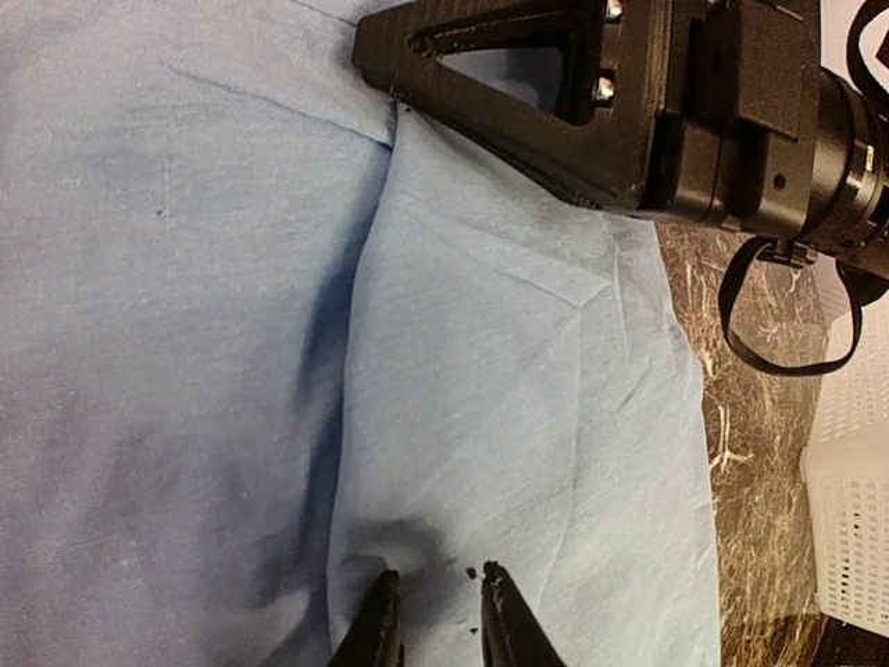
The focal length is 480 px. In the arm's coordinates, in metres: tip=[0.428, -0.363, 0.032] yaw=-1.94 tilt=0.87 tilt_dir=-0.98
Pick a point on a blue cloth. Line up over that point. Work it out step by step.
Blue cloth: at (316, 353)
Spot straight below the gripper: (443, 588)
Error right in the image ≈ -0.027 m
Error up in the image ≈ 0.050 m
Image right, in the arm's axes = (cos(yaw), sin(yaw)) = (cos(-1.94), sin(-1.94)) = (-0.361, -0.933)
Image up, in the arm's axes = (-sin(yaw), cos(yaw)) = (0.933, -0.361)
Move = error right * image right + error up * image up = -0.027 * (-0.361, -0.933) + 0.050 * (0.933, -0.361) = (0.056, 0.007) m
Goal = tip + move = (0.428, -0.363) + (0.056, 0.007) = (0.484, -0.356) m
Length of the move = sqrt(0.056^2 + 0.007^2) = 0.056 m
Lined up already (within 0.02 m)? 0.056 >= 0.02, so no
